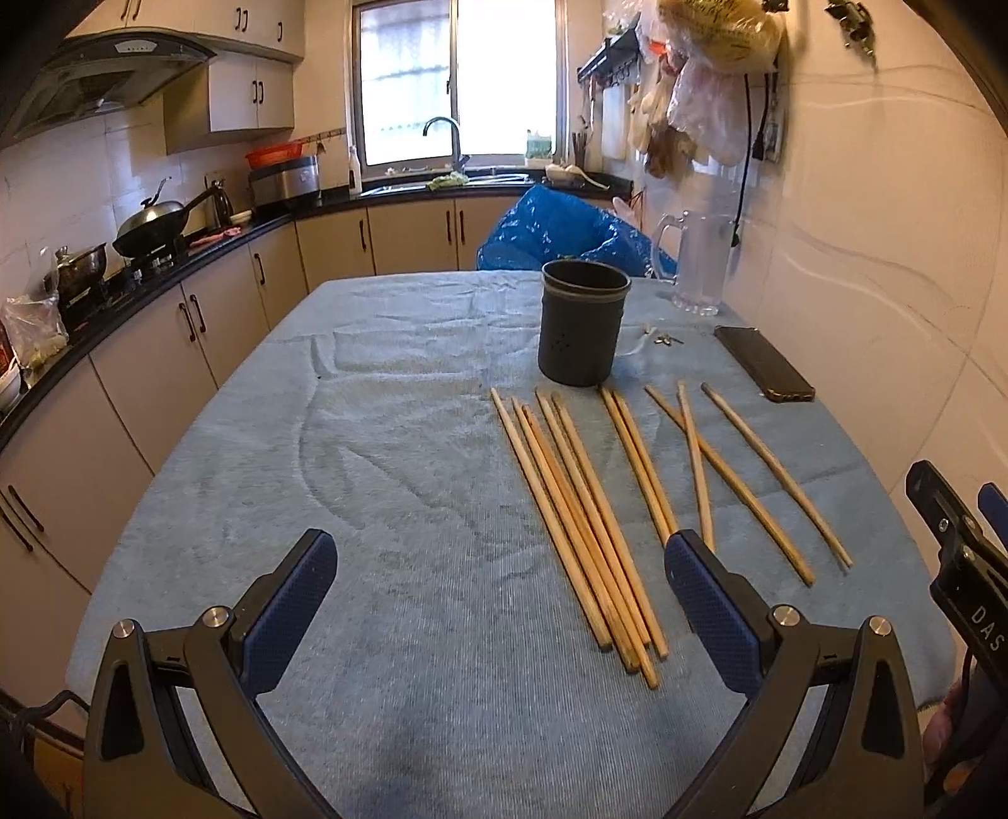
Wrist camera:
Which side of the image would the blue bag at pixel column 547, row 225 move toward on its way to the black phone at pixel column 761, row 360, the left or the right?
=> right
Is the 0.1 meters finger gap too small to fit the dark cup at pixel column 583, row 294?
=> no
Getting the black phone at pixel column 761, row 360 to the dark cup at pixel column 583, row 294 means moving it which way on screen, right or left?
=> left
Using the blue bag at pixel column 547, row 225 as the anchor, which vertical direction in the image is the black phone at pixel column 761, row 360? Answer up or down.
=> down
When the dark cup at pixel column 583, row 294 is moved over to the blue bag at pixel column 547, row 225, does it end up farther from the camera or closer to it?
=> farther
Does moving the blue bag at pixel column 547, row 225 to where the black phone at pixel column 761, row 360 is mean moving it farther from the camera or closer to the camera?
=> closer
